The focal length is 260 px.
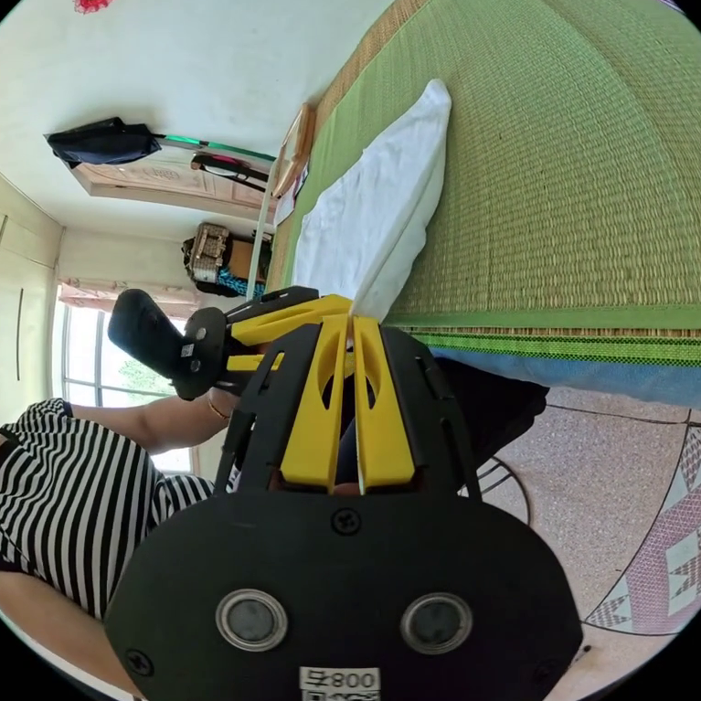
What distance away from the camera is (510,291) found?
171 millimetres

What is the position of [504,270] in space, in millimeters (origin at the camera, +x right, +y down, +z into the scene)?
(121, -60, 175)

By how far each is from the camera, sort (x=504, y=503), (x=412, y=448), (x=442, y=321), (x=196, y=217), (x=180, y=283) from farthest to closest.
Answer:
(x=180, y=283)
(x=196, y=217)
(x=504, y=503)
(x=442, y=321)
(x=412, y=448)

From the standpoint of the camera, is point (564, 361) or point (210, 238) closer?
point (564, 361)

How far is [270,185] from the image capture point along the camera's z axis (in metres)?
1.034

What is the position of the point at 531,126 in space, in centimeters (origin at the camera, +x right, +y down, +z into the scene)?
(16.2, -19.1, 13.6)

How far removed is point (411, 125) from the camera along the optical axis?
27.1cm

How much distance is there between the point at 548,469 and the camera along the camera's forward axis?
538 mm

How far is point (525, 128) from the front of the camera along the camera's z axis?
0.462 feet

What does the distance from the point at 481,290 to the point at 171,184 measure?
218.1 cm

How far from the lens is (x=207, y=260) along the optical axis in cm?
195.8

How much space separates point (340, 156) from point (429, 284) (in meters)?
0.488

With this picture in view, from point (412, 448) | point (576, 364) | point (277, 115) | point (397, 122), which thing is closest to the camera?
point (412, 448)

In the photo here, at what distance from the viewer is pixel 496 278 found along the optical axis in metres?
0.181

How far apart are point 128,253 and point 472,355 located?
334.8cm

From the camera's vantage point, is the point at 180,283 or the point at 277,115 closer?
the point at 277,115

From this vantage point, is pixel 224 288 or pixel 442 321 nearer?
pixel 442 321

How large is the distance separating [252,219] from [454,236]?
2.161 m

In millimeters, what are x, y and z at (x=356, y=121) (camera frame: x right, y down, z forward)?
(16, -522, 444)

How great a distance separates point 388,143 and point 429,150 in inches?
4.87

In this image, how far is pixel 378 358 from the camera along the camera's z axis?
9.5 centimetres

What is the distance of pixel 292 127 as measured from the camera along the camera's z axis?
85.3 centimetres

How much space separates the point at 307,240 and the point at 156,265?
2677 millimetres
